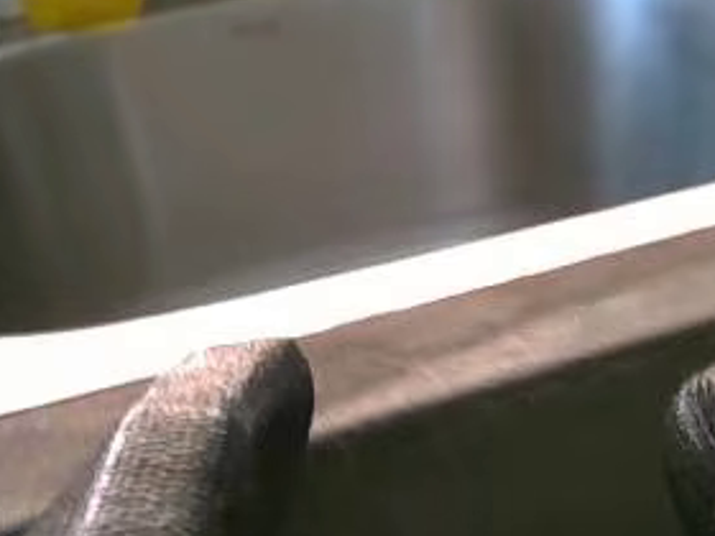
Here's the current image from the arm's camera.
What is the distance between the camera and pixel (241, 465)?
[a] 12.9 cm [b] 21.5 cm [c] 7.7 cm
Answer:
c
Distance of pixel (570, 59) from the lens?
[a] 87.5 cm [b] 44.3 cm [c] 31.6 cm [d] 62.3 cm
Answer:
d
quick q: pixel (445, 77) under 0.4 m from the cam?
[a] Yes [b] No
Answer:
b
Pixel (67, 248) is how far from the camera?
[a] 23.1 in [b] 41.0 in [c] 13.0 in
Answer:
a
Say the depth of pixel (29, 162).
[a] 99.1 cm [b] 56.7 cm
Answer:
b
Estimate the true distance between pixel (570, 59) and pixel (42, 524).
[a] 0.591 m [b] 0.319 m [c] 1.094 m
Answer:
a
